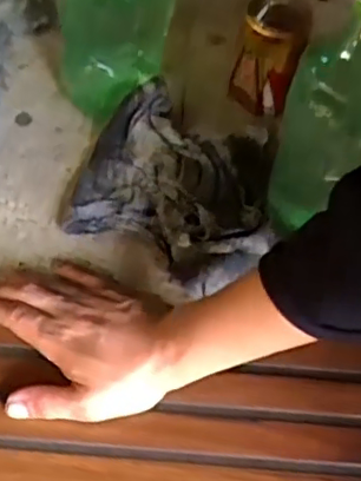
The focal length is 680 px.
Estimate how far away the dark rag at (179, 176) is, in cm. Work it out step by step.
Edges: (96, 136), (271, 247)
Physical size ≈ 16.4 cm
Apparent size = sqrt((271 - 96)^2 + (247 - 136)^2) = 207 px
Depth = focal length * physical size / apparent size = 680 * 16.4 / 207 = 53.9 cm
